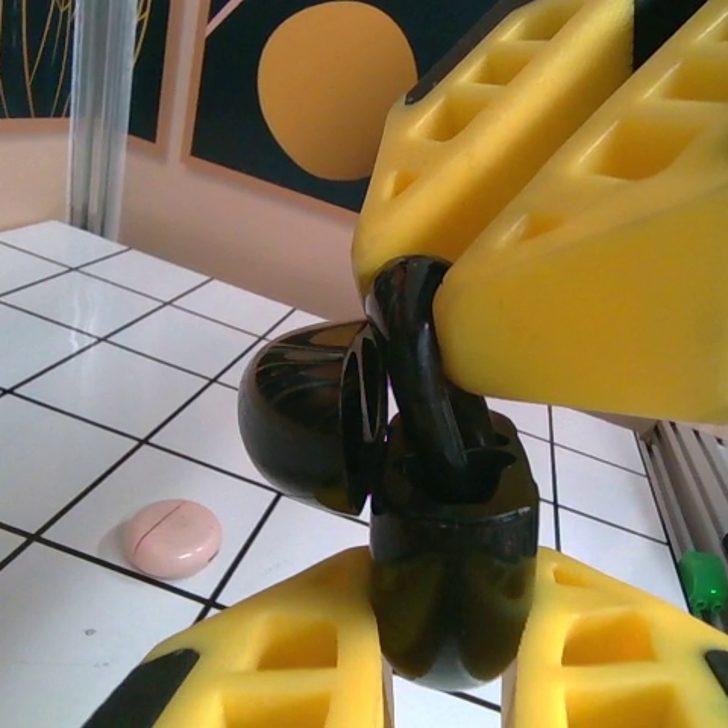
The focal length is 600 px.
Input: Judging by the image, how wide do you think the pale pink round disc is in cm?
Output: 4.9
